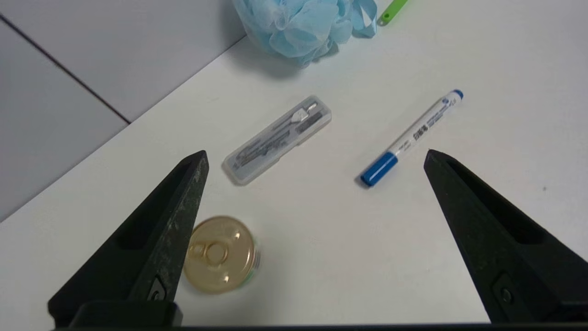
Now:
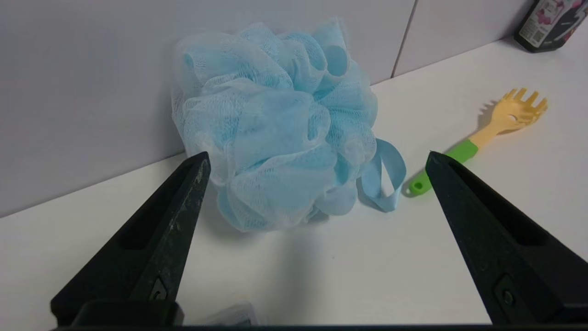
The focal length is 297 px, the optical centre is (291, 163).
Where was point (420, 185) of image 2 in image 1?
[391, 17]
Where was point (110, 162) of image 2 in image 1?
[196, 60]
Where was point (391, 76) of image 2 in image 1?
out of view
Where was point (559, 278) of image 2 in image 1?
on the gripper
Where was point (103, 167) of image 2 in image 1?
[192, 65]
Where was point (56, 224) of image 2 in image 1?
[180, 106]
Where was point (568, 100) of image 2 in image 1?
out of view
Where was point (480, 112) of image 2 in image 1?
out of view
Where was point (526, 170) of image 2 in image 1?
out of view
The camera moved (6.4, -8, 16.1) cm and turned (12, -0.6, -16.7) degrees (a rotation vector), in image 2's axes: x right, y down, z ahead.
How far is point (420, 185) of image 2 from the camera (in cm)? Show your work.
In image 1: (391, 17)
Lens distortion: small
Without the rotation = (391, 17) rotated by (-12, 0.6, 16.7) degrees = (415, 119)
Disparity in y = 119 - 185 = -66 px
Pixels from centre = 119 - 163 = -44 px
Depth = (focal length * move down - pixels from centre * move ahead) / disparity = (297 * (-8) - (-44) * 16.1) / (-66) = (-2376 - (-708.4)) / (-66) = -1667.6 / (-66) = 25.3 cm
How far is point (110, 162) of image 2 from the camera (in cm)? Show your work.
In image 1: (196, 60)
Lens distortion: small
Without the rotation = (196, 60) rotated by (-12, 0.6, 16.7) degrees = (227, 105)
Disparity in x = 227 - 110 = 117 px
Pixels from centre = 227 - 291 = -64 px
Depth = (focal length * move right - pixels from centre * move ahead) / disparity = (297 * 6.4 - (-64) * 16.1) / 117 = (1900.8 - (-1030.4)) / 117 = 2931.2 / 117 = 25.1 cm
